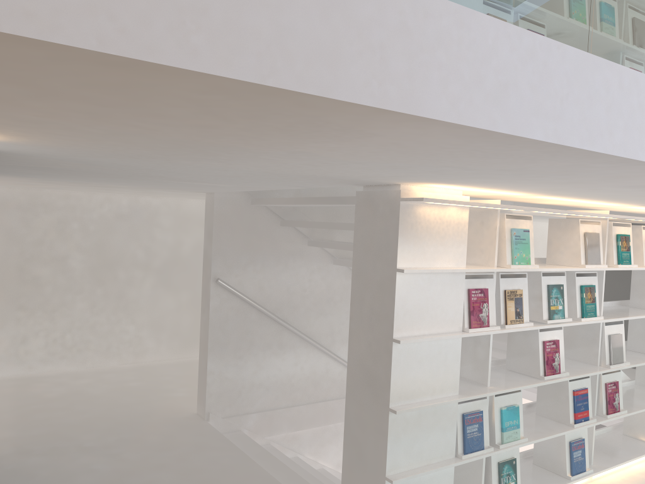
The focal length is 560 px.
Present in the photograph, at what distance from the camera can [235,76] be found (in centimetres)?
81

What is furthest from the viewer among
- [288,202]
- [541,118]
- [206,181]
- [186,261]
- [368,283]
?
[186,261]

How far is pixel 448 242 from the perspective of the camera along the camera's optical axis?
2787mm

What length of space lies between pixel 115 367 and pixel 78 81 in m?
5.56

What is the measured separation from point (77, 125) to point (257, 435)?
3891 millimetres

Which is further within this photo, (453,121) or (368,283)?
(368,283)

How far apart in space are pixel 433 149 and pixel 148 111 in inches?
27.7

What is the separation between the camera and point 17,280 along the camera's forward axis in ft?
17.7

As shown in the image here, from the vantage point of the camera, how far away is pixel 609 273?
7267 millimetres

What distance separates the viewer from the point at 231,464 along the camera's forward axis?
3.71 metres

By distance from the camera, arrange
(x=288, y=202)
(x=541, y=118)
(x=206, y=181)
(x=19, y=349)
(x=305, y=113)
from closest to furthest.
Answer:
(x=305, y=113)
(x=541, y=118)
(x=206, y=181)
(x=288, y=202)
(x=19, y=349)

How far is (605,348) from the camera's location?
12.0 ft

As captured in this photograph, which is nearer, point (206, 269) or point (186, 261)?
point (206, 269)

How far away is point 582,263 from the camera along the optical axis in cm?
344

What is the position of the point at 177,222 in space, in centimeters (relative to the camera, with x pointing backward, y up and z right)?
(-626, 22, -162)

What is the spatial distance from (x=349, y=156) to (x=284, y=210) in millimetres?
3097

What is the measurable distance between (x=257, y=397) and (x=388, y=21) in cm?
419

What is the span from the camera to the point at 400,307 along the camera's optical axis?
2.63 metres

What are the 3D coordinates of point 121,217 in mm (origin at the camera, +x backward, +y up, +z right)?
(-5918, 257, -2125)

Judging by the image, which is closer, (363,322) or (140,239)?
(363,322)

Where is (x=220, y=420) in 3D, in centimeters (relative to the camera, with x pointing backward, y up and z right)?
(-451, -144, -82)

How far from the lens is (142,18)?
73 cm

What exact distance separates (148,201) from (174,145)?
4693 millimetres
